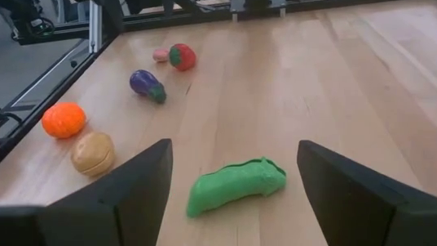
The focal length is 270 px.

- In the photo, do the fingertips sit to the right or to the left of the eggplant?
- Right.
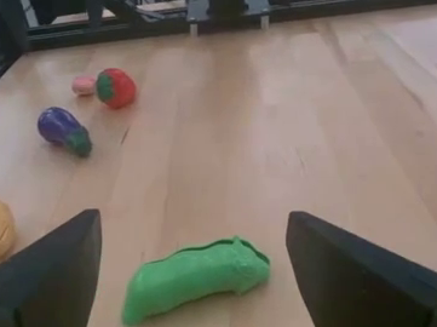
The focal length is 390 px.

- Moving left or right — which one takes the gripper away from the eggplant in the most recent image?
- Right.
